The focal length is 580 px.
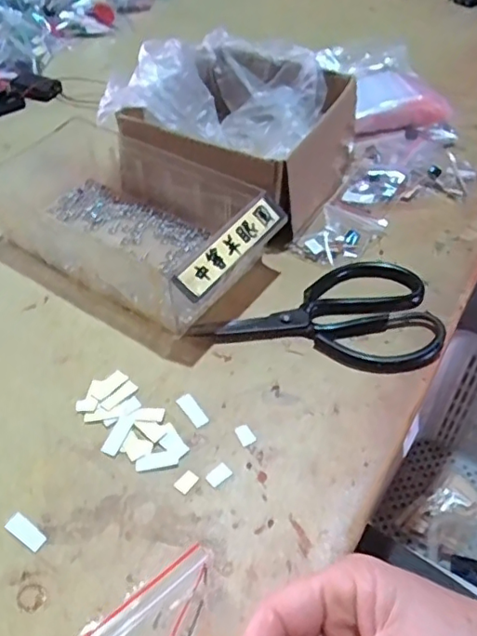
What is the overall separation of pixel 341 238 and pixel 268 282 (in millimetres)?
80

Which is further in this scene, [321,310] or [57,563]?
[321,310]

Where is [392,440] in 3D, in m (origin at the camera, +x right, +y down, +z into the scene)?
(0.101, 0.080, 0.381)

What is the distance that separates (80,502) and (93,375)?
99 mm

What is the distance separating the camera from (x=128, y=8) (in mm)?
909

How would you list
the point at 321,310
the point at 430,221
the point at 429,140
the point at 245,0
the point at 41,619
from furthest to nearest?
the point at 245,0
the point at 429,140
the point at 430,221
the point at 321,310
the point at 41,619

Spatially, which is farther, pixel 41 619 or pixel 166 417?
pixel 166 417

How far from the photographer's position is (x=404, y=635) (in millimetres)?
230

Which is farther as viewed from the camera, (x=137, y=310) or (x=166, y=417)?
(x=137, y=310)

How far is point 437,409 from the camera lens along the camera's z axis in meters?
1.139

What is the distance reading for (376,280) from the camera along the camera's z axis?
0.483 metres

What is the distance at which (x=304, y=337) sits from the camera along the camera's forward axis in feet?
1.450

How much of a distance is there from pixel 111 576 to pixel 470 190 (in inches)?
18.55

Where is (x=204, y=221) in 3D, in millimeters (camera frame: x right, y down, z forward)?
(-32, -89, 532)

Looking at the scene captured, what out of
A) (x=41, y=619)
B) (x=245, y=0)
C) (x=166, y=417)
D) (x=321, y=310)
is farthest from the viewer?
(x=245, y=0)

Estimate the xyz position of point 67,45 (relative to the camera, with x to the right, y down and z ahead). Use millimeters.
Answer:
(-245, -390, 822)

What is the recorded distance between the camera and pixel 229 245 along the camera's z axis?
1.413 ft

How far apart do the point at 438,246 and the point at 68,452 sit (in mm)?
355

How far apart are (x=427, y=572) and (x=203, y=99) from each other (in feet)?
1.720

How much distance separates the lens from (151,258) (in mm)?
507

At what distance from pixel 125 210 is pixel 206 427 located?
25.2cm

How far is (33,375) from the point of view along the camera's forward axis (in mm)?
429

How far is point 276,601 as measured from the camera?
0.824ft
